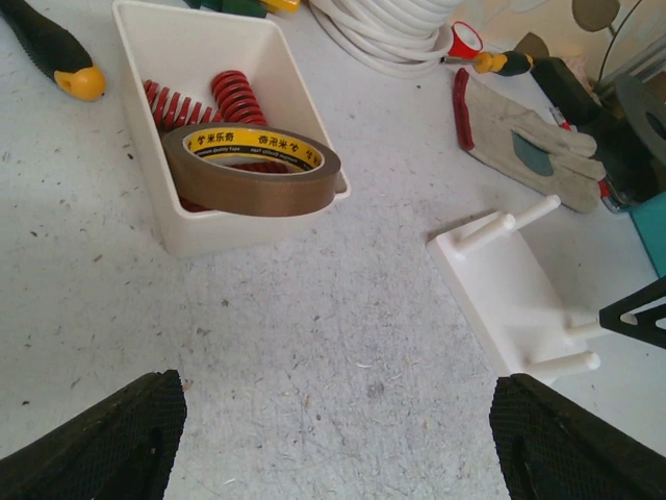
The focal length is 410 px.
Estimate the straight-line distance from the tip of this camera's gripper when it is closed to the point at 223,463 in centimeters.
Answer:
16.6

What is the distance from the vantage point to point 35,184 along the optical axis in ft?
0.78

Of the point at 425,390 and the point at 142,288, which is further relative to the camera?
the point at 425,390

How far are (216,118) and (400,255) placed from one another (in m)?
0.18

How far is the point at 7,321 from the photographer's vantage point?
20.4 cm

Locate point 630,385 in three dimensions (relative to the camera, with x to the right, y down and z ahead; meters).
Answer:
(0.312, 0.140, 0.430)

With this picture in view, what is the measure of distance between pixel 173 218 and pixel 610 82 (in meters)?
0.84

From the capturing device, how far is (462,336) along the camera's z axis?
1.132 ft

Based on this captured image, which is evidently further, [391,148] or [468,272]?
[391,148]

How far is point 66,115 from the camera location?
0.26 meters

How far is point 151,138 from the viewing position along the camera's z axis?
0.21 metres

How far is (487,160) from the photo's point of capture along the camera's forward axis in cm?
46.5

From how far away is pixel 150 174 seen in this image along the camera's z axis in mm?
246

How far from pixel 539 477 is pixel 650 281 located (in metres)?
0.61

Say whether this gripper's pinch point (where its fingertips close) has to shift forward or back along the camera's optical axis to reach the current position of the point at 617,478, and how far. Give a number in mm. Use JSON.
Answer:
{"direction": "back", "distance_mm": 41}

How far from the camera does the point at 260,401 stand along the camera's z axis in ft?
0.81

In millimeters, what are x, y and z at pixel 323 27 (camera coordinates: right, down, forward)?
(-18, -241, 428)

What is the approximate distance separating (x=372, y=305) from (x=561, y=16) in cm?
60.7

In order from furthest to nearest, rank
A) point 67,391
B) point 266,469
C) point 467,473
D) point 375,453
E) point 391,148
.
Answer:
point 391,148 > point 467,473 > point 375,453 > point 266,469 > point 67,391

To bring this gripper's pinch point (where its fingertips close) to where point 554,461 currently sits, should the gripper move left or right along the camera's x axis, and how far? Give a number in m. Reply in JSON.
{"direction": "right", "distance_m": 0.037}

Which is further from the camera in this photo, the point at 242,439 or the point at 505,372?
the point at 505,372

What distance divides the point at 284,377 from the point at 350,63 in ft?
1.08

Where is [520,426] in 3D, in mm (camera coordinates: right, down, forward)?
(37, 35, 81)

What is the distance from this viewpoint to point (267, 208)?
202mm

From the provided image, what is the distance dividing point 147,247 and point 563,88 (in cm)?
63.7

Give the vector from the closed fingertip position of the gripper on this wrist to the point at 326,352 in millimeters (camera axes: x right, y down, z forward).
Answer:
(-10, 34, 185)

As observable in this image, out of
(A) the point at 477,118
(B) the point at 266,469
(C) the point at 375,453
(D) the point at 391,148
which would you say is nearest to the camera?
(B) the point at 266,469
